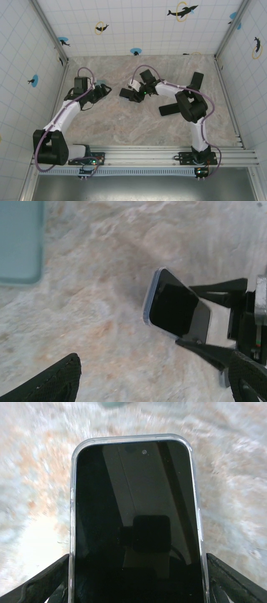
Relative to the gripper, where exactly is the teal slab at (19,229): left/right, above/below, ahead/behind?
(a) right 5.2 inches, then down 1.9 inches, then forward 4.7 inches
(b) right 5.2 inches, then up 1.9 inches, then forward 4.7 inches
(c) left 5.2 inches, then down 1.9 inches, then forward 4.7 inches
(d) left 5.2 inches, then up 1.9 inches, then forward 4.7 inches
d
